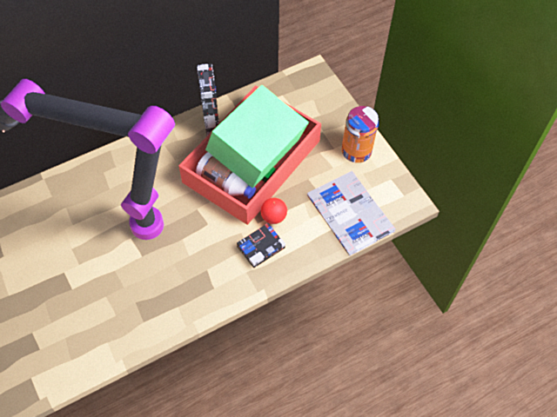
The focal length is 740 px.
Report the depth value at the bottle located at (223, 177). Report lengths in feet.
Roughly 5.7 ft.
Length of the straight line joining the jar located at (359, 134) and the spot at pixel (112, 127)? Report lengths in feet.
Roughly 2.0 ft.
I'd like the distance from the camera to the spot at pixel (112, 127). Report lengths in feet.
Roughly 4.4 ft.
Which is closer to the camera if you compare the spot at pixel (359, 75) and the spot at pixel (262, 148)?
The spot at pixel (262, 148).
